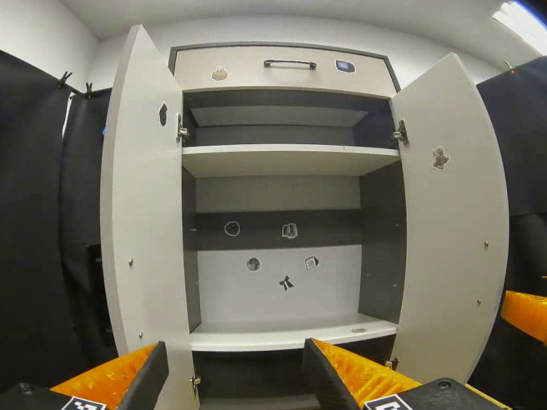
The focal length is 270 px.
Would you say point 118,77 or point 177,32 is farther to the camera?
point 177,32

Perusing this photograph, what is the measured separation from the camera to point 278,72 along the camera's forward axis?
1.581 ft

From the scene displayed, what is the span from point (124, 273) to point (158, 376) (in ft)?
0.46

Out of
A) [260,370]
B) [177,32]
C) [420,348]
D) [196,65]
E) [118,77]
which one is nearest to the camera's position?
[118,77]

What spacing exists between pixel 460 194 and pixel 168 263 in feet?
1.49

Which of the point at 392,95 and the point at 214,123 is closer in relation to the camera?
the point at 392,95

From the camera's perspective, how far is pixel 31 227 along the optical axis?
23.80 inches

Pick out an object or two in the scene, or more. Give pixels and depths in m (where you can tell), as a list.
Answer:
- dark handle (289, 64): 0.489 m
- shoe cabinet (284, 177)

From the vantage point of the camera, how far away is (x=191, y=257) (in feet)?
1.92

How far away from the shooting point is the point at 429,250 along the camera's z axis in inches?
15.74

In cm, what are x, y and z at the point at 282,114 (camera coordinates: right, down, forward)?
(2.7, -25.7, 63.5)

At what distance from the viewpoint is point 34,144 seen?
0.62 m

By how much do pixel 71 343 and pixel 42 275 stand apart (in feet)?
1.09

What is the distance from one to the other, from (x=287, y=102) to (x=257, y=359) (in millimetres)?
734

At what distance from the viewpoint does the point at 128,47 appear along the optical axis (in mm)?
230

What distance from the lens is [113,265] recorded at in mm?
204

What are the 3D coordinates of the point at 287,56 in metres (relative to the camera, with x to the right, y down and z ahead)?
(0.040, -0.363, 0.491)

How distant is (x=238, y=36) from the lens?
4.214 feet
